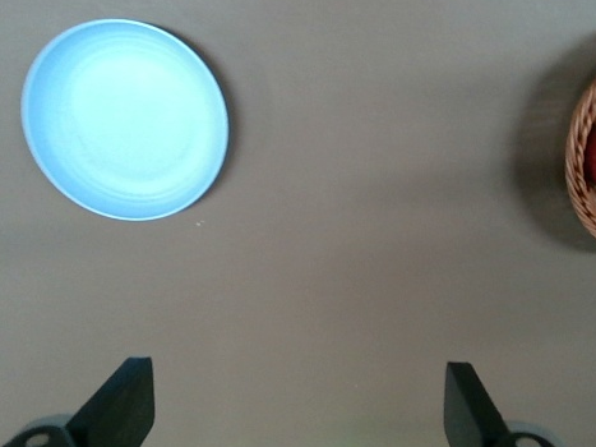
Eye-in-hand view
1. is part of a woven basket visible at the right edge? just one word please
yes
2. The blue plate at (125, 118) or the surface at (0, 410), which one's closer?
the blue plate at (125, 118)
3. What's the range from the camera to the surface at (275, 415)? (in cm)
63cm
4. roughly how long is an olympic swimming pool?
50 metres
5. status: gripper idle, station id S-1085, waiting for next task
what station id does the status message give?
the station id is S-1085.
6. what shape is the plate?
round, like a circle
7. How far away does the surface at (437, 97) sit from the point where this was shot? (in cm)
50cm
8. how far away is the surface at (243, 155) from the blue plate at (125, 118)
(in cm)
12cm
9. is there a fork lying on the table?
no, there's no fork in view.
